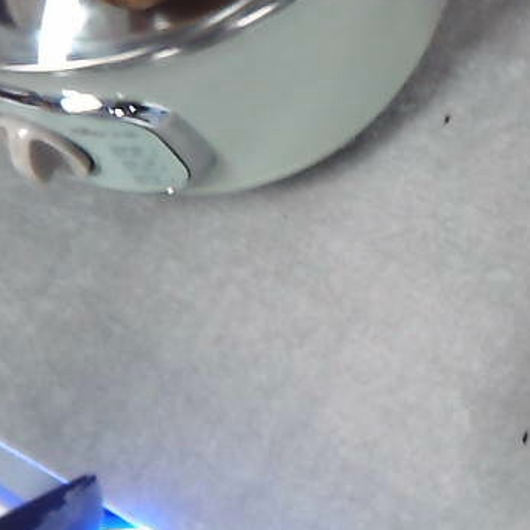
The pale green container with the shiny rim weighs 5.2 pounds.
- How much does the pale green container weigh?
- The pale green container weighs 5.2 pounds.
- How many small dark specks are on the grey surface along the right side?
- Two specks
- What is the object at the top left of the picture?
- It is a rounded, pale green appliance or pot with shiny metal trim.
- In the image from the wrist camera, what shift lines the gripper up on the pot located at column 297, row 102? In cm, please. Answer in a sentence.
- You'd go 2.3 centimetres to the left and 6.8 centimetres up.
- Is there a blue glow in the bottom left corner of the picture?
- Yes, there is.
